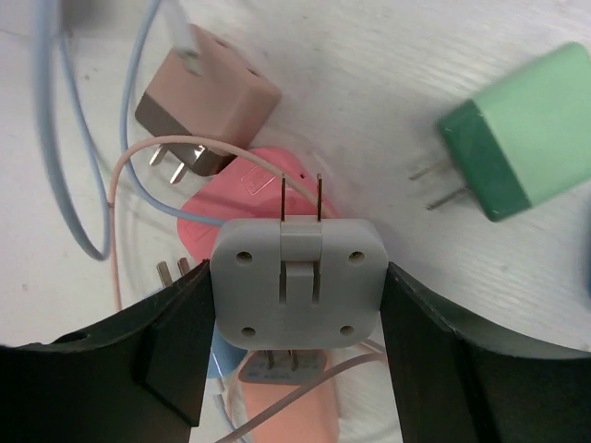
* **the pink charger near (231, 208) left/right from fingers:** Left by 1.2 inches
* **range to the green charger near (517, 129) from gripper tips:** 3.6 inches
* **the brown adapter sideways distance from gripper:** Left by 1.4 inches
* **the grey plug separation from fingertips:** 0.8 inches
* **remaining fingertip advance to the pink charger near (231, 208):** 1.0 inches
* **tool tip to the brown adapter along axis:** 1.6 inches
